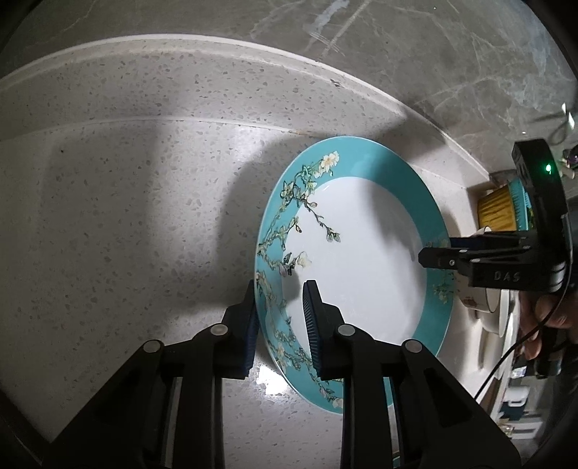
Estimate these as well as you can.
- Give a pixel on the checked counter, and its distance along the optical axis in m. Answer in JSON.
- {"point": null, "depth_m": null}
- Let me check the distance from point 154,113 to the teal-rimmed plate seen at 361,260. I need it in m. Answer in JSON.
- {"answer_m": 0.219}
- Locate the counter with one point. Answer in JSON.
- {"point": [126, 217]}
